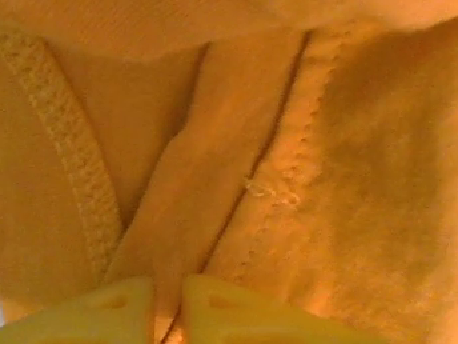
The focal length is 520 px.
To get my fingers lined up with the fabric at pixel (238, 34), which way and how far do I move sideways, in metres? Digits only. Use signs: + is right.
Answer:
0.01
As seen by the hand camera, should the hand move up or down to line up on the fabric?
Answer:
up
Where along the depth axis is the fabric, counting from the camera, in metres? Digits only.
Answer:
0.08
